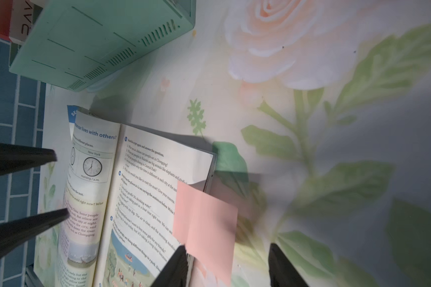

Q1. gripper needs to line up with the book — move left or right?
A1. Left.

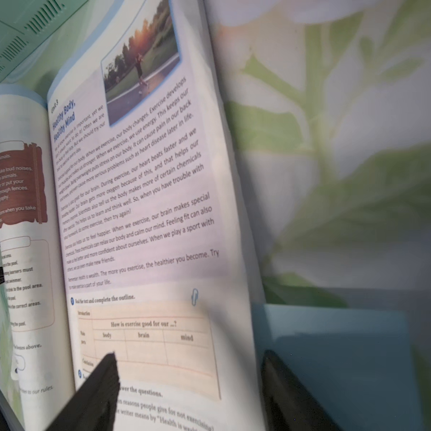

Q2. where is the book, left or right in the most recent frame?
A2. Left.

